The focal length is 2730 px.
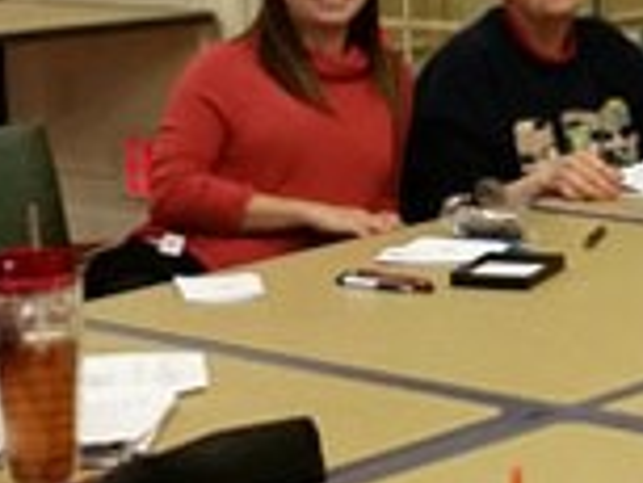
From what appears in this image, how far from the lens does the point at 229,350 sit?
297 centimetres

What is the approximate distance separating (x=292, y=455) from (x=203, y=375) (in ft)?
1.62

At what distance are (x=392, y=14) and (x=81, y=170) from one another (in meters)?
0.99

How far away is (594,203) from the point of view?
3918mm

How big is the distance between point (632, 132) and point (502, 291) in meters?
1.13

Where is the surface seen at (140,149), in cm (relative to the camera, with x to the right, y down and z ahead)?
(-29, -15, 442)

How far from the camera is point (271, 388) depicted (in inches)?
108

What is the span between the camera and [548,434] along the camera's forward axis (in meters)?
2.50

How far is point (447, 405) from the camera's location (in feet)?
8.68

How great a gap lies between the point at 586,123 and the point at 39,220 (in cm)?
90

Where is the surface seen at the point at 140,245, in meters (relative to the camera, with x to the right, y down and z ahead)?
(-0.26, 0.01, 4.06)

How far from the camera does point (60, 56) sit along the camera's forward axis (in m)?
7.43

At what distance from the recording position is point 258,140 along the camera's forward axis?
4261 millimetres

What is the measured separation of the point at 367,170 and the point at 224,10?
2724 millimetres

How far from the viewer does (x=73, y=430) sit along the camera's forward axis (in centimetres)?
234

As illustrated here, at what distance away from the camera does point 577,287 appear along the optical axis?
3255mm

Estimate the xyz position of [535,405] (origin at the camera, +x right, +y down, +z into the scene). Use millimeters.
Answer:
(207, 158, 2627)

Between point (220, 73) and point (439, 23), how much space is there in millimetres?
2849
